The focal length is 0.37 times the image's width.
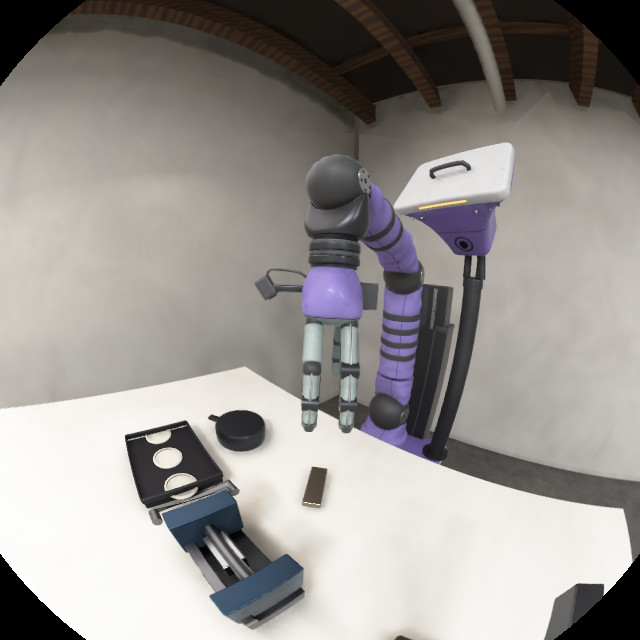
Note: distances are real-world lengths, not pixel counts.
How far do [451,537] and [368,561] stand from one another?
13.3 centimetres

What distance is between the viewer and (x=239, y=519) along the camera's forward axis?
210mm

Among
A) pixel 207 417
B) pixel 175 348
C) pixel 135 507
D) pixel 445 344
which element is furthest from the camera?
pixel 175 348

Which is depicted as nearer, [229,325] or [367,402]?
[229,325]

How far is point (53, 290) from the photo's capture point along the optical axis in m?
0.559

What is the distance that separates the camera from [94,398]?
45.2cm

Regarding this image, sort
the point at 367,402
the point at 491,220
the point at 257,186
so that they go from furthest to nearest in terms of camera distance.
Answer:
the point at 367,402 > the point at 257,186 > the point at 491,220

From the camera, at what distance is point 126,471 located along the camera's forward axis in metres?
0.274

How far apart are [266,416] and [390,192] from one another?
1807 mm

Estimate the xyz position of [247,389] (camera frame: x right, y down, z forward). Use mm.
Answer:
(-224, 214, 693)

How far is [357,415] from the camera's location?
73.10 inches

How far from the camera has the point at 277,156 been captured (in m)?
1.289

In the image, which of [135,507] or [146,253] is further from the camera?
[146,253]

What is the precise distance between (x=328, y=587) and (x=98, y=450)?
19.42 inches

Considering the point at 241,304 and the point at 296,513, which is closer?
the point at 296,513

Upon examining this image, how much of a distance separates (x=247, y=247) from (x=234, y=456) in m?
1.155

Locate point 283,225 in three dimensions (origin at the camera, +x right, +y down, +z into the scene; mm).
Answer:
(-235, -609, 1445)

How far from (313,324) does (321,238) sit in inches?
3.62

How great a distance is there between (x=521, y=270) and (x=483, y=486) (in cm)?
137.7

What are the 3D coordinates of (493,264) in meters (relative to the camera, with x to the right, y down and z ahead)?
(1.108, -0.355, 1.218)

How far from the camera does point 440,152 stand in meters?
1.310

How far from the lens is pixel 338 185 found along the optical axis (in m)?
0.221

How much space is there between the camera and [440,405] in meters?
1.541
